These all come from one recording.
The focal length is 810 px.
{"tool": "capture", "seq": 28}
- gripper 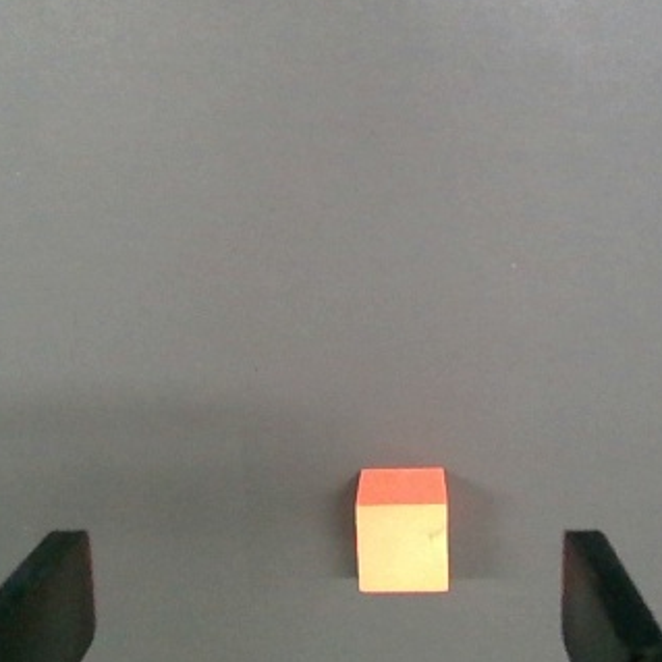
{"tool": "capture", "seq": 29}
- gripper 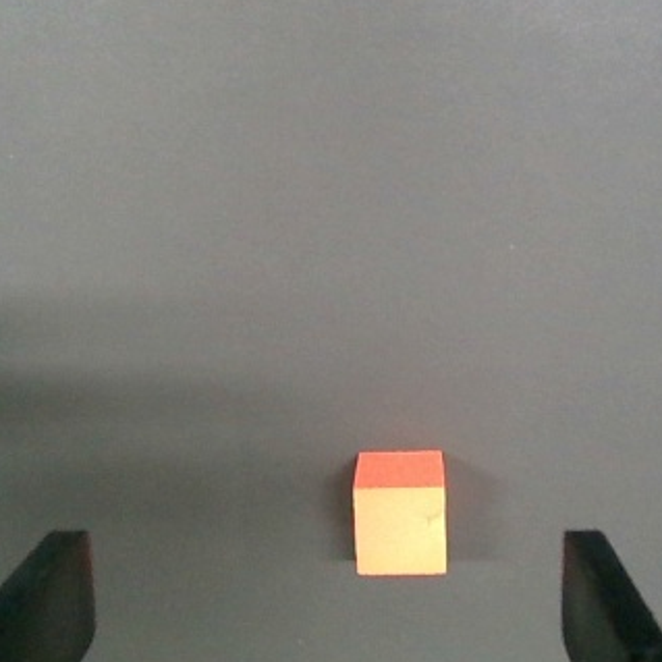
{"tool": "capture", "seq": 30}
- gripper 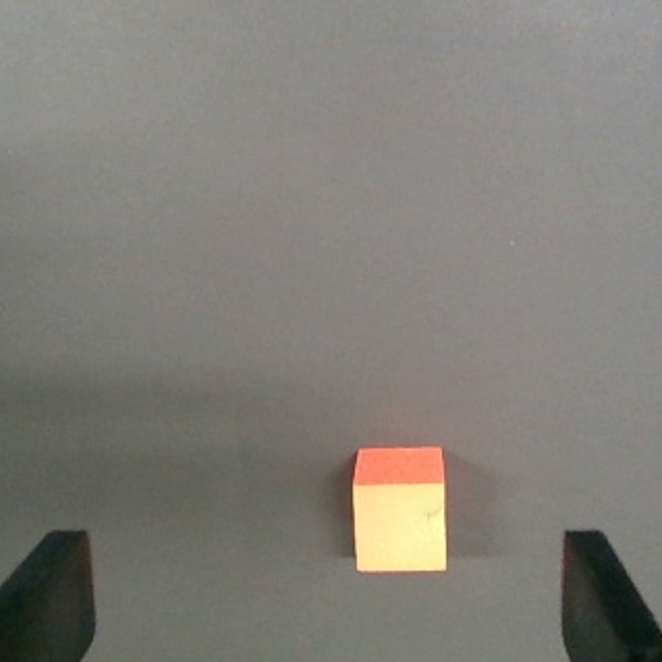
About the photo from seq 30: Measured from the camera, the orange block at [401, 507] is 52.5 cm away.
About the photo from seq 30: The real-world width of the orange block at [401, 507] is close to 6.1 cm.
